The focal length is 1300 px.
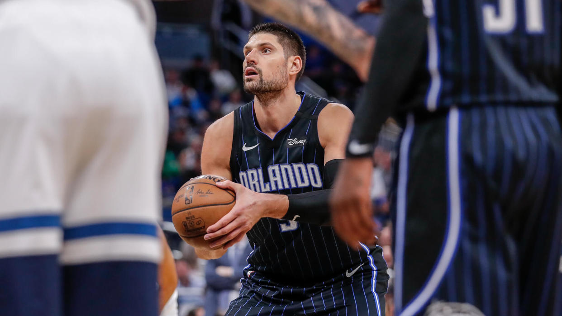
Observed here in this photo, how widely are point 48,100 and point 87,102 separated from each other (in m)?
0.11

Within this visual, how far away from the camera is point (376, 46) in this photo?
163 inches

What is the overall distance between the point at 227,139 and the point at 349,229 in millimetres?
3975

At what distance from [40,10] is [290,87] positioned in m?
5.02

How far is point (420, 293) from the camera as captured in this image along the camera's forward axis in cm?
411

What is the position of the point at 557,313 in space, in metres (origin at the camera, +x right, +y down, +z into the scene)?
(0.93, 0.52, 4.36)

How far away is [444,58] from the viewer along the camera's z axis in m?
4.27

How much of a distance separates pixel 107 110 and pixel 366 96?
41.4 inches

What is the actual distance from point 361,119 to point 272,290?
3676 mm

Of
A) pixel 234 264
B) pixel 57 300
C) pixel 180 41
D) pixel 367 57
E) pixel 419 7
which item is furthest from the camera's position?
pixel 180 41

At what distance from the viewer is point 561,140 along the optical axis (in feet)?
13.8

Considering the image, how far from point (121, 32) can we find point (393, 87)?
3.15 ft

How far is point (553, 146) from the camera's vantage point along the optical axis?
163 inches

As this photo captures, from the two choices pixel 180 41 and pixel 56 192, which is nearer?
pixel 56 192

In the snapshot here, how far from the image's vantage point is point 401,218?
4262mm

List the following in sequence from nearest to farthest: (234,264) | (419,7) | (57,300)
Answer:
(57,300) < (419,7) < (234,264)

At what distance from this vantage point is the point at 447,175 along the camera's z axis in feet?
13.5

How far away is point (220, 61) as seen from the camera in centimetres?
3656

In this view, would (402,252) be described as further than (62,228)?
Yes

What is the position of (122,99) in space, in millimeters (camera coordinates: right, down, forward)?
(-423, -156, 3455)

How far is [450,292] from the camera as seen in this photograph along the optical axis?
403 cm

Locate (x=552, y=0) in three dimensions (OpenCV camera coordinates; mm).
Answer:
(921, -534, 4391)
